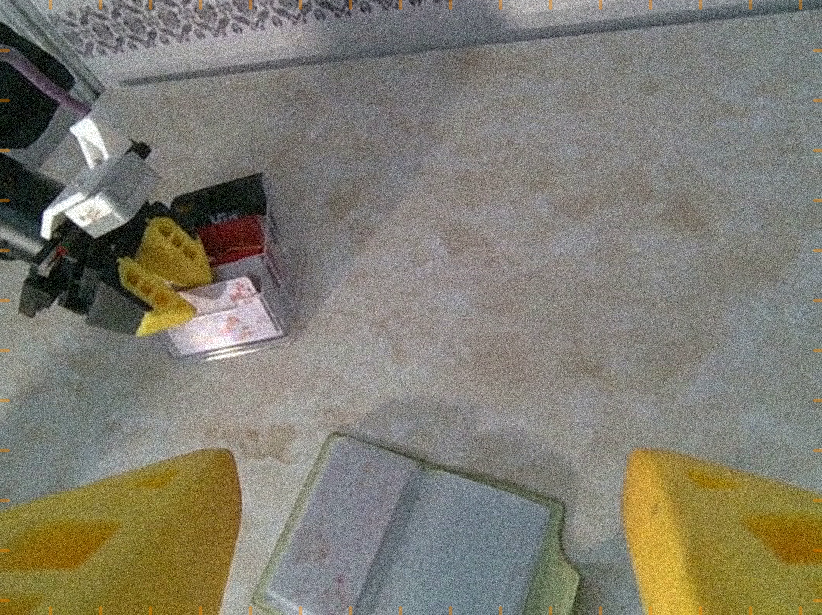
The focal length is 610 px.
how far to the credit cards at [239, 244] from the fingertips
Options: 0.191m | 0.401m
0.401m
